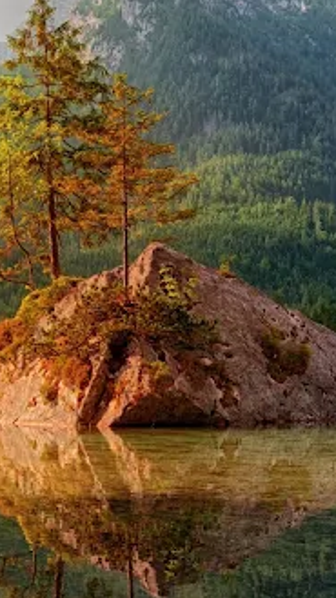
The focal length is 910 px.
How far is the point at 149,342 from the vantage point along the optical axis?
27.9 metres

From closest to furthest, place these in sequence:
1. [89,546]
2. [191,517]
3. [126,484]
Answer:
[89,546], [191,517], [126,484]

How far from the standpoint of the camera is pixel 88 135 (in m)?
31.2

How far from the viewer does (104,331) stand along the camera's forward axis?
27.7 metres

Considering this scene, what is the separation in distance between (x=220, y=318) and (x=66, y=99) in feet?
31.7

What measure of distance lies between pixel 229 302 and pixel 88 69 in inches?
387

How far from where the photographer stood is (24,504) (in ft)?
38.1

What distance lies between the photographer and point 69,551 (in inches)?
331

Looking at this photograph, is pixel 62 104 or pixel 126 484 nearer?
pixel 126 484

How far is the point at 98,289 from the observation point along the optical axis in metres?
29.7

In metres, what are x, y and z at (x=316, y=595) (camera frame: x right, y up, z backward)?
(1.16, -2.31, -7.00)

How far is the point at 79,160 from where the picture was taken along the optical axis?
1275 inches

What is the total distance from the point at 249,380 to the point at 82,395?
18.8 feet

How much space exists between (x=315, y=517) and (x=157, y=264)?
20.1 meters

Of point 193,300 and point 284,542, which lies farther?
point 193,300

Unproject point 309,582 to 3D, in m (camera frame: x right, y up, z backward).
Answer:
(1.17, -2.34, -7.41)

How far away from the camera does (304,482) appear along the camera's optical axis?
13.9 metres

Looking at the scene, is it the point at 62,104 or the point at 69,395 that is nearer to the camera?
the point at 69,395

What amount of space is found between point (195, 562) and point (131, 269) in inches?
918

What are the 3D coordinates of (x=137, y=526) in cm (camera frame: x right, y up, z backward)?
(-34, -248, -984)

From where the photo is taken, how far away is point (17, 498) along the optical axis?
1215 cm

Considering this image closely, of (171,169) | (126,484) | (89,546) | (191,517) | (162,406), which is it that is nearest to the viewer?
(89,546)

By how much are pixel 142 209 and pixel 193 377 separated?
25.0 ft
